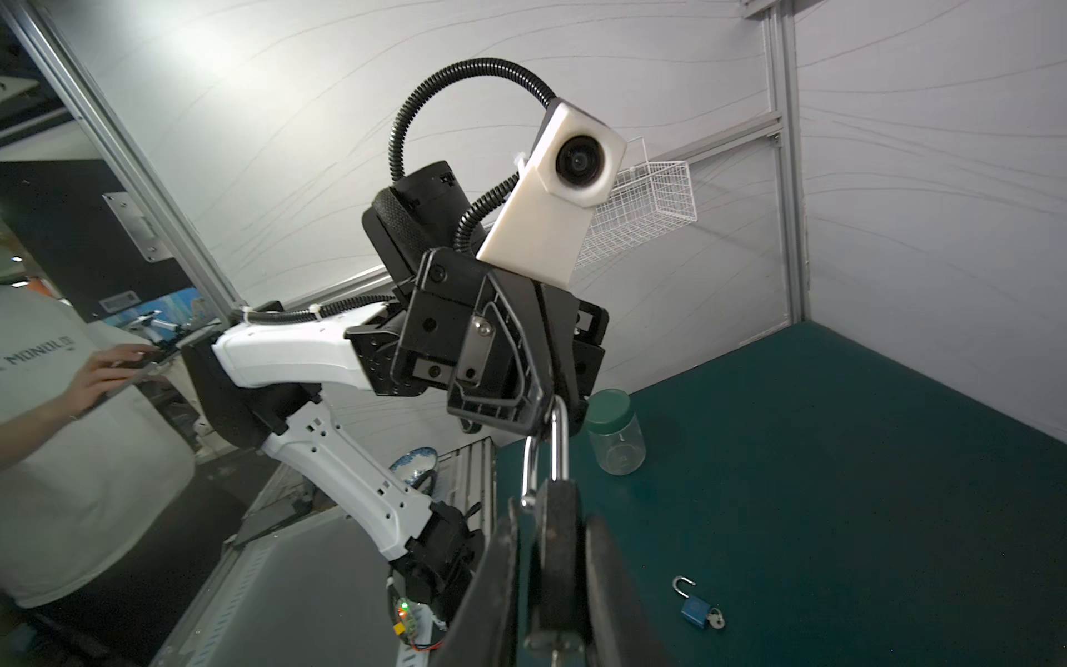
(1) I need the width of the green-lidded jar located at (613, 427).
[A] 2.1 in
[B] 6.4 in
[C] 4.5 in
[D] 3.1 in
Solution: D
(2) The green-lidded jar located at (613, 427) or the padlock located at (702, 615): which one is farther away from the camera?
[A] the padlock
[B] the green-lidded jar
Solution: B
